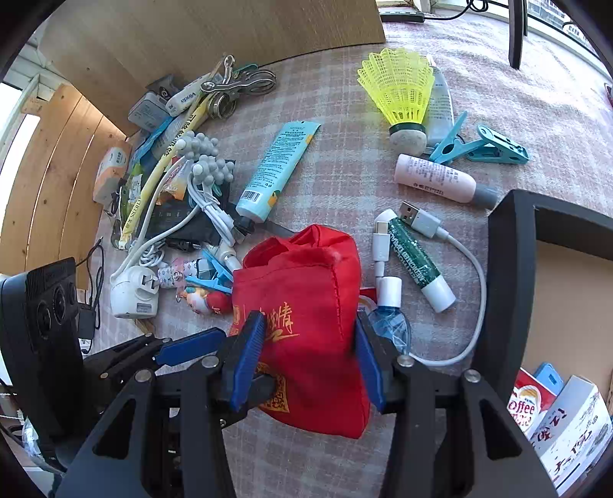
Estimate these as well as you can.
Q1. What's the spatial distance between the spot at pixel (246, 157) and the spot at pixel (469, 189)?
(1) 7.5 inches
(2) 3.8 inches
A1. (1)

Q2. What's the distance to the spot at pixel (268, 231) from the camera position?
(1) 4.5 inches
(2) 2.8 inches
(3) 11.6 inches
(4) 7.2 inches
A2. (4)

Q3. So how far away from us is the spot at pixel (264, 330) in this picture?
(1) 4.4 inches
(2) 8.1 inches
A3. (1)

Q4. How far does the spot at pixel (246, 157) lie from the point of view of this shot?
(1) 2.2 inches
(2) 8.2 inches
(3) 4.3 inches
(4) 1.1 inches
A4. (2)

Q5. Checking: how far is the spot at pixel (304, 212) from my camera right now?
(1) 6.9 inches
(2) 12.2 inches
A5. (1)

